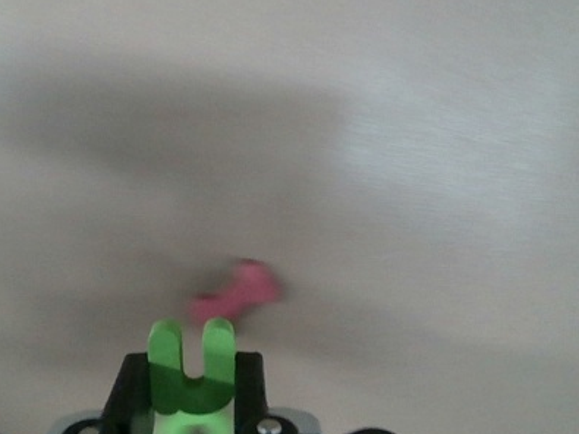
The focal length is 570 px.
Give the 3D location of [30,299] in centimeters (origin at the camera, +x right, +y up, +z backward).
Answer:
(-10.6, -3.4, -22.4)

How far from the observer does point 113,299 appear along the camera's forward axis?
224 mm

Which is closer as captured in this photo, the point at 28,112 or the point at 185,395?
the point at 185,395

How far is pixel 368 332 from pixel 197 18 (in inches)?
5.39

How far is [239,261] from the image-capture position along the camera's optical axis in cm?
22.2

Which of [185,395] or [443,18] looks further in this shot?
[443,18]

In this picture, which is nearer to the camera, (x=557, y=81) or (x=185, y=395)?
(x=185, y=395)

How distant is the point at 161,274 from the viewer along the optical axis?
223 millimetres

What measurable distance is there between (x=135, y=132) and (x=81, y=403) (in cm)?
11.4

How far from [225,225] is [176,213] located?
0.019 m

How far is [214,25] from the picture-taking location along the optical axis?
0.208 m

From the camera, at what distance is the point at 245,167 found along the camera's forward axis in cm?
21.7

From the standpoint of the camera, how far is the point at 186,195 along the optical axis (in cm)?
21.8

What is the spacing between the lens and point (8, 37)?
20.8cm

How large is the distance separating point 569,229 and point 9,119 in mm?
218

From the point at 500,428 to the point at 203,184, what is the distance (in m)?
0.148

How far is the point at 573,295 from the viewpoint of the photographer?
8.81 inches

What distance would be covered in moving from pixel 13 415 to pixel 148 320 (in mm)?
73

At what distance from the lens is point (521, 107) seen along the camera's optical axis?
21.3cm

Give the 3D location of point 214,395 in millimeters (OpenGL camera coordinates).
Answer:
(-20, -47, -153)

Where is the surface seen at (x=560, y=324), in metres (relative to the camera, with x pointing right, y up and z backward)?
(0.100, -0.040, -0.225)
